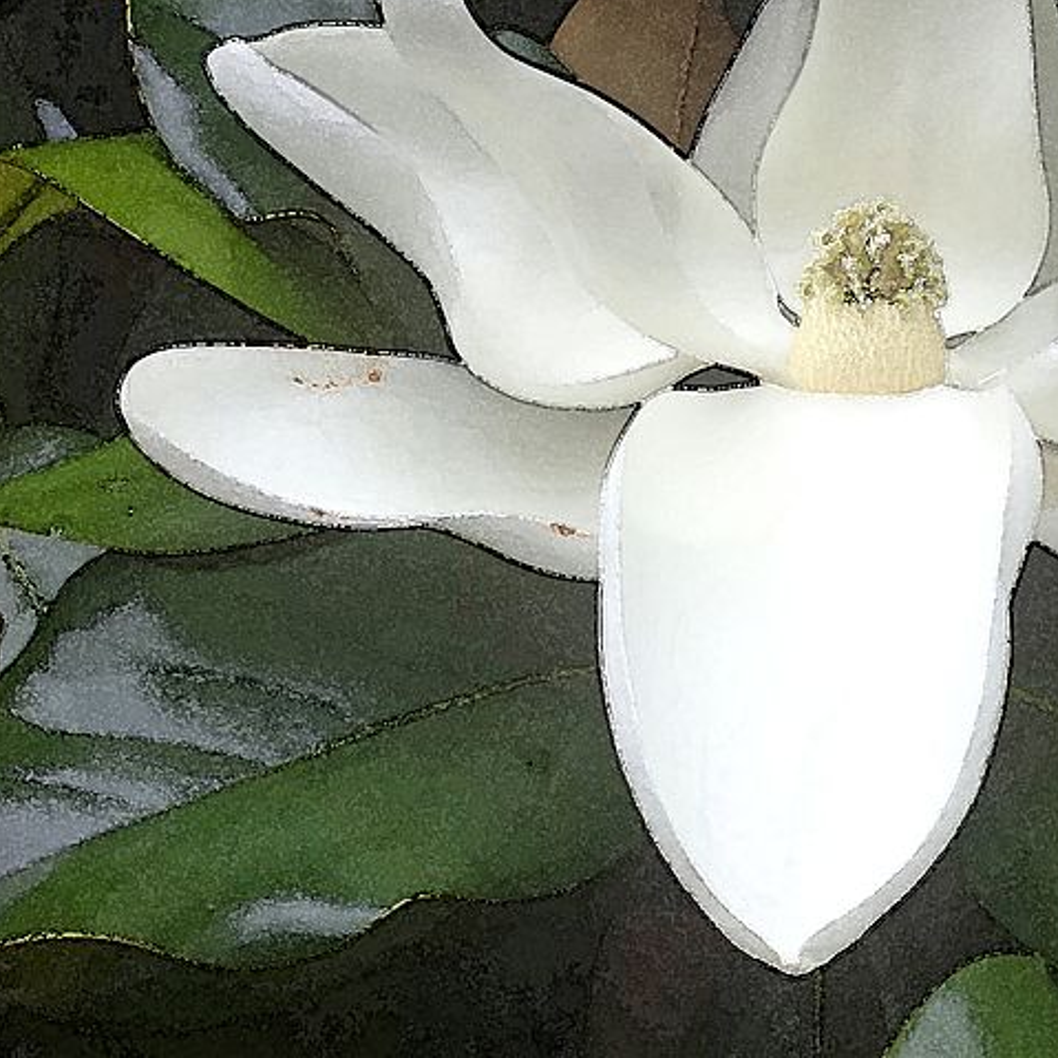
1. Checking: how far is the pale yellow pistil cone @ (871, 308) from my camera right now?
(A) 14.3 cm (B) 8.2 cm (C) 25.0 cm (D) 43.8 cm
(D)
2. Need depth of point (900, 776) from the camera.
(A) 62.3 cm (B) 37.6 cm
(B)
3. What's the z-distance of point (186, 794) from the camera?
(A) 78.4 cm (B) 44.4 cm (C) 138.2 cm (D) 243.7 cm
(B)
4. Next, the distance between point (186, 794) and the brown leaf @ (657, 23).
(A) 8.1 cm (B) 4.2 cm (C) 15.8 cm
(C)
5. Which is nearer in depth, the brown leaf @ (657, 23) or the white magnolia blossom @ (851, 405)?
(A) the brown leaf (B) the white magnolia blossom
(B)
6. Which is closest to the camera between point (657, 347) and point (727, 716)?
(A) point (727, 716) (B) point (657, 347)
(A)
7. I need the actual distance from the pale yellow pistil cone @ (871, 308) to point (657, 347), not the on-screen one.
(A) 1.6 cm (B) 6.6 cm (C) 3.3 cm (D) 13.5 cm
(C)
